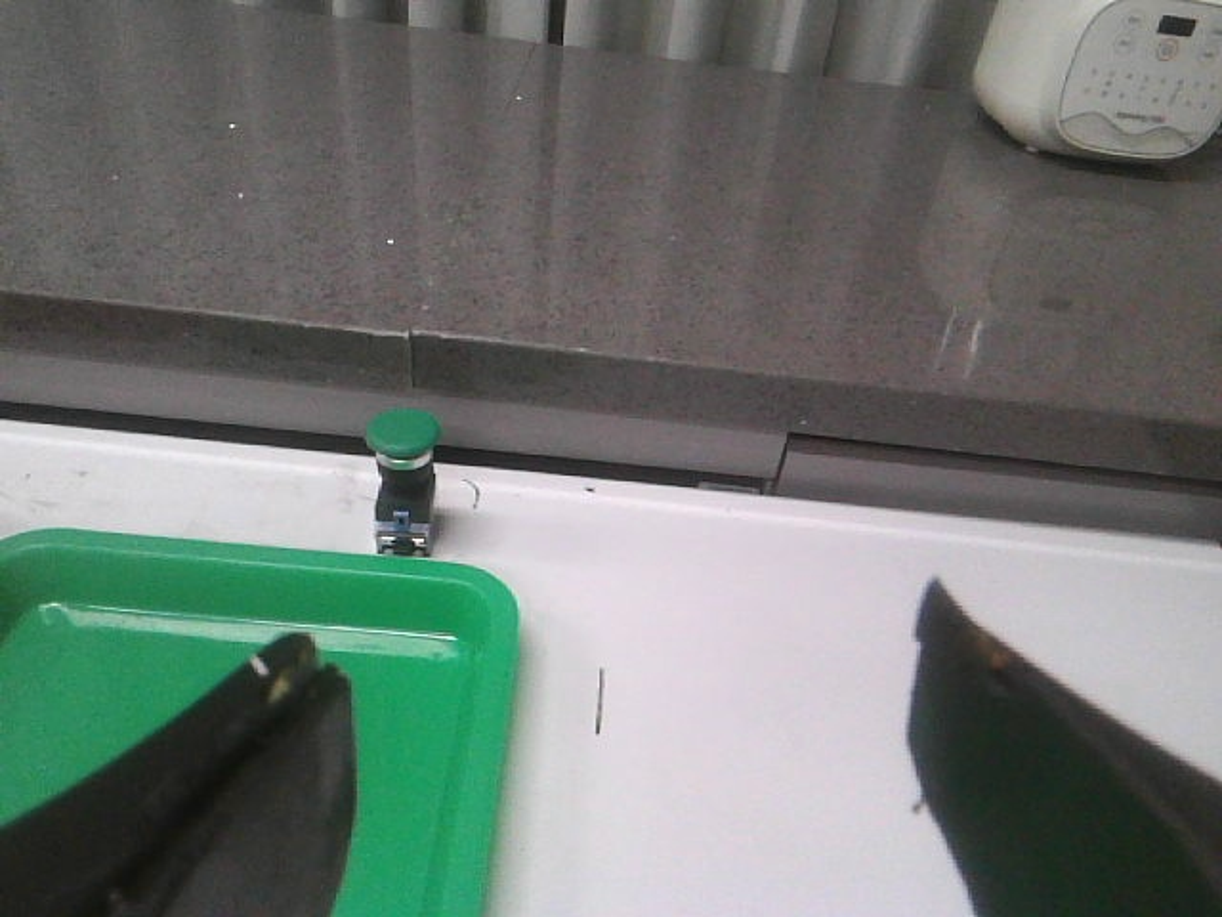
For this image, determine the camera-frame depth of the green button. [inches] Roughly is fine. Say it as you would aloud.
nineteen inches
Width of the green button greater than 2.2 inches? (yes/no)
no
